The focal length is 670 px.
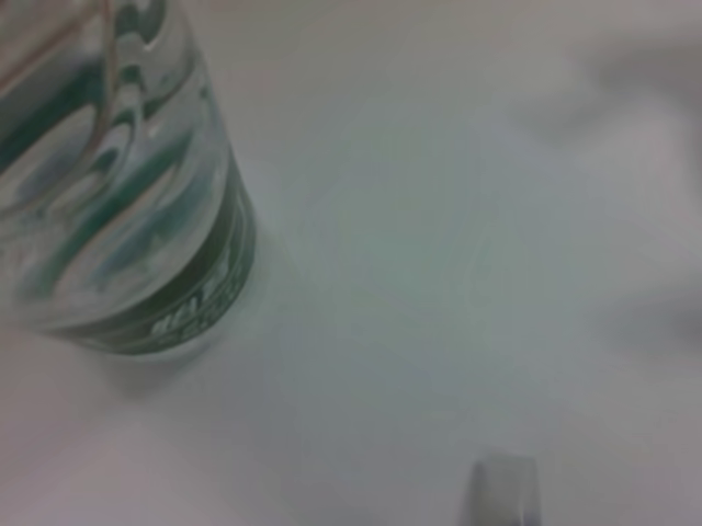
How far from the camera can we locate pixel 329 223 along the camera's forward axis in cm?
20.3

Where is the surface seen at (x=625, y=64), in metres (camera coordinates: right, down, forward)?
(0.091, -0.065, 0.218)

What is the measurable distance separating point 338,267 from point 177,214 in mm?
89

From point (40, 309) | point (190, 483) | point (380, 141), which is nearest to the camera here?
point (40, 309)

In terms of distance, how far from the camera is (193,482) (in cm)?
18.6

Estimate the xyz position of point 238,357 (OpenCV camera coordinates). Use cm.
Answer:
(-3.1, 2.7, 19.4)

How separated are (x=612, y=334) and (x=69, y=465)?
15.9 cm

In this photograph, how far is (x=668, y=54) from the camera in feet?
0.718

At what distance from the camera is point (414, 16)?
0.219m

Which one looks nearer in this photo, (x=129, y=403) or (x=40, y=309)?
(x=40, y=309)

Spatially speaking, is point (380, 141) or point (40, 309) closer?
point (40, 309)

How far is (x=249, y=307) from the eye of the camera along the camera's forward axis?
0.197m

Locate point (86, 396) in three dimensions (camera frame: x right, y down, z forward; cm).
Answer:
(-7.3, 3.7, 19.0)

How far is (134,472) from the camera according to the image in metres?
0.186

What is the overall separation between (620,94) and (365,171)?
8.6 cm

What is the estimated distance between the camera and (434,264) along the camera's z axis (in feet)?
0.660

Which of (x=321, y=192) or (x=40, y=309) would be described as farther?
(x=321, y=192)

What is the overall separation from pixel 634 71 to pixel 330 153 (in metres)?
0.102

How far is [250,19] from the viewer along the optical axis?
21.7 cm

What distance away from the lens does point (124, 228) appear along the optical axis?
0.107 m

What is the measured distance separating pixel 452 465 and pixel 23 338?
12.7 cm

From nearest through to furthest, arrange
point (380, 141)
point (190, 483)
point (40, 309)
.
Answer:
point (40, 309)
point (190, 483)
point (380, 141)

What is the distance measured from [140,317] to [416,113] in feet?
0.380
